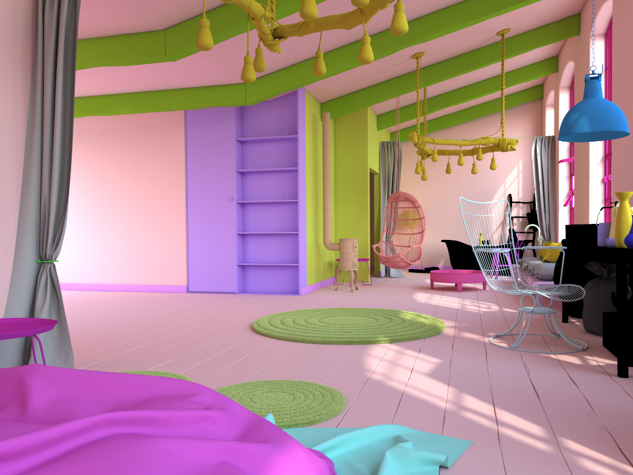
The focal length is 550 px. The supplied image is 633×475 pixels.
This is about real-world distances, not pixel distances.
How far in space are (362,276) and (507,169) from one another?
188 inches

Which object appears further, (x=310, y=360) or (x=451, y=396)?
(x=310, y=360)

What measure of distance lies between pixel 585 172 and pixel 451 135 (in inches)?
206

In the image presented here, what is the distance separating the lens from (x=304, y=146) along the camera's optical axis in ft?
27.0

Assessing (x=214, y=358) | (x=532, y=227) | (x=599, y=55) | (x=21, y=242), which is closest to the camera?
(x=21, y=242)

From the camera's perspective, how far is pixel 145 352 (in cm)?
434

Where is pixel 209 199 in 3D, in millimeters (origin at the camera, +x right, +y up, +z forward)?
(-1625, 676, 8356)

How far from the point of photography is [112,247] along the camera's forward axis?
8.86m

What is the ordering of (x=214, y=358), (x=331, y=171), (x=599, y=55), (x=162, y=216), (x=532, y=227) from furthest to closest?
1. (x=532, y=227)
2. (x=331, y=171)
3. (x=162, y=216)
4. (x=599, y=55)
5. (x=214, y=358)

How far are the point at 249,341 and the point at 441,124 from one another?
365 inches

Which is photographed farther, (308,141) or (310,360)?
(308,141)

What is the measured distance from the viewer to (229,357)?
4139 millimetres

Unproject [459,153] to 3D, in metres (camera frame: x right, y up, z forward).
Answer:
(2.33, 1.48, 8.93)

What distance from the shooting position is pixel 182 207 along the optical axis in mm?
8511

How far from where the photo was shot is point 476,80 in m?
10.2

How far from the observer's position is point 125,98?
782 centimetres

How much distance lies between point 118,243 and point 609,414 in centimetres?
767

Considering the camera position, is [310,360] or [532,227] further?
[532,227]

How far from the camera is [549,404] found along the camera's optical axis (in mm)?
2960

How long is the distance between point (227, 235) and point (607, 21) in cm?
598

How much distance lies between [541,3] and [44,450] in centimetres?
790

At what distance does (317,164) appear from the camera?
8939 millimetres

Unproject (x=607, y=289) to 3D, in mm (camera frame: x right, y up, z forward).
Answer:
(2561, -404, 4828)
